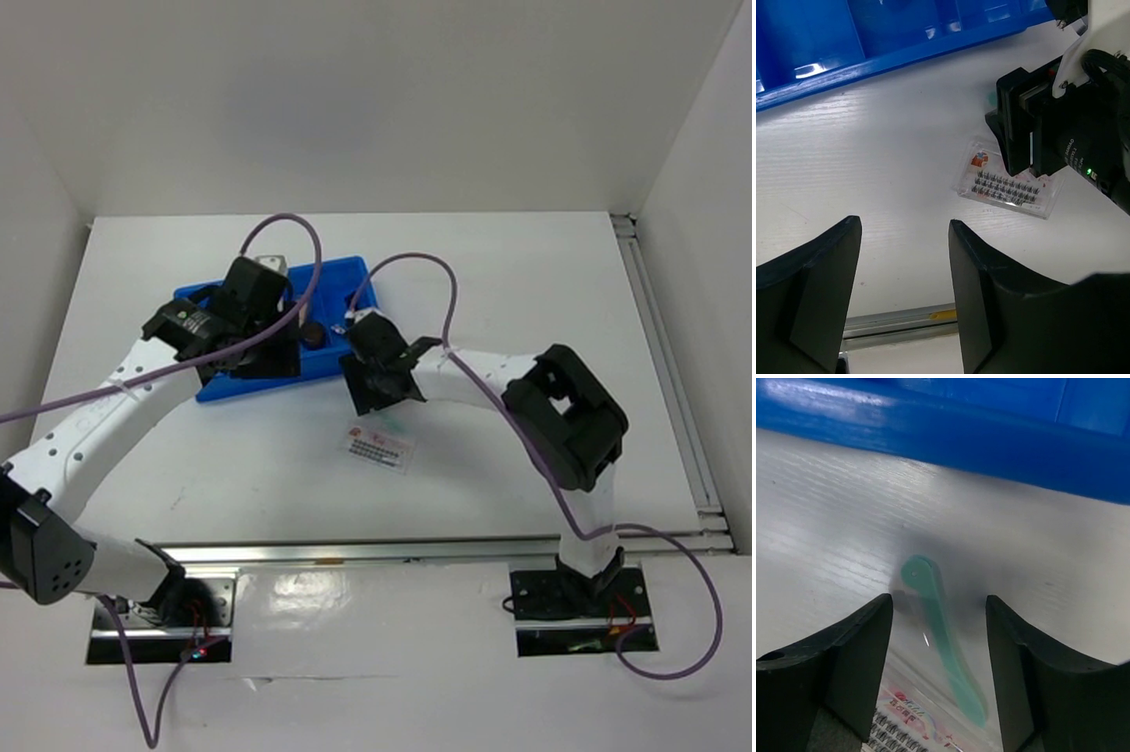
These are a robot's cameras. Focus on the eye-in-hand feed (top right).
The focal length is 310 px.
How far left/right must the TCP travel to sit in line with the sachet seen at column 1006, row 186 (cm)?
Right: 11.0cm.
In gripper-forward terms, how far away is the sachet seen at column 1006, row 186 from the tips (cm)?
About 14.7cm.
